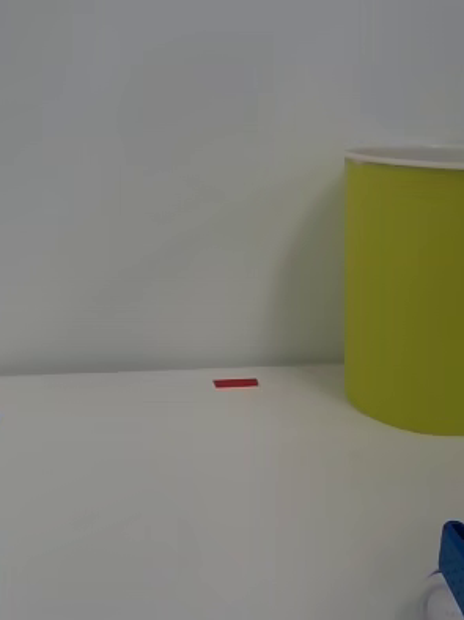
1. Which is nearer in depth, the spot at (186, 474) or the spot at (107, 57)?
the spot at (186, 474)
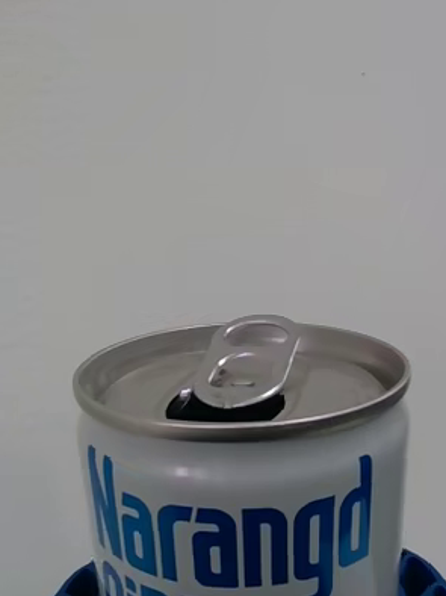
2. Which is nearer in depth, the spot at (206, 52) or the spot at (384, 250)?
the spot at (206, 52)
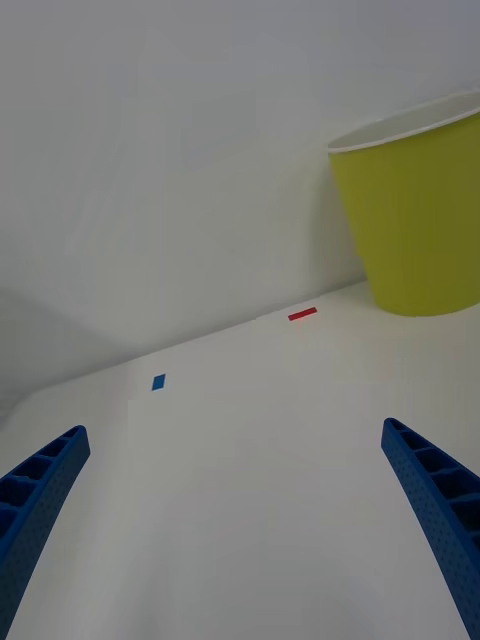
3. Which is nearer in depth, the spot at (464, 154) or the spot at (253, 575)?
the spot at (253, 575)
